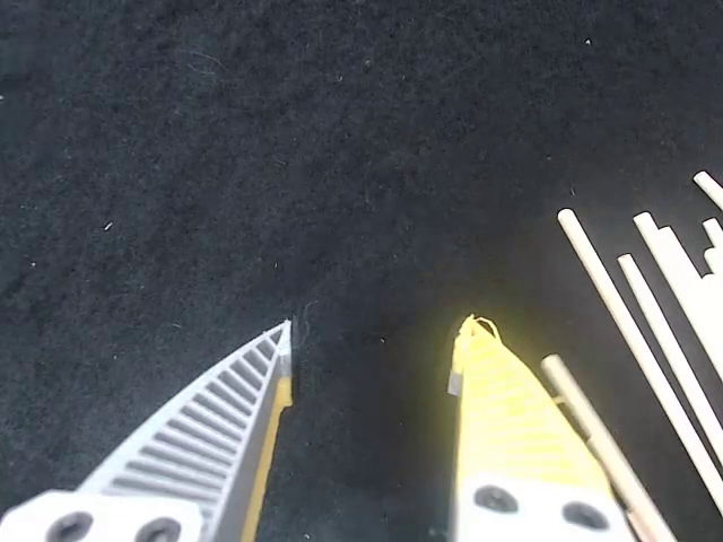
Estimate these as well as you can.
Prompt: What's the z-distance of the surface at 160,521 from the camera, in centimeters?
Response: 6.6 cm

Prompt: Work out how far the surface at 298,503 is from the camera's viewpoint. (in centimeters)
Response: 17.0 cm

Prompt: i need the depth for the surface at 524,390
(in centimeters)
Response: 10.5 cm

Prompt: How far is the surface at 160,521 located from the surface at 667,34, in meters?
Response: 0.233 m

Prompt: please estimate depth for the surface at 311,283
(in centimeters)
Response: 17.6 cm

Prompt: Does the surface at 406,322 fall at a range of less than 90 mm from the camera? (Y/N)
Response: N

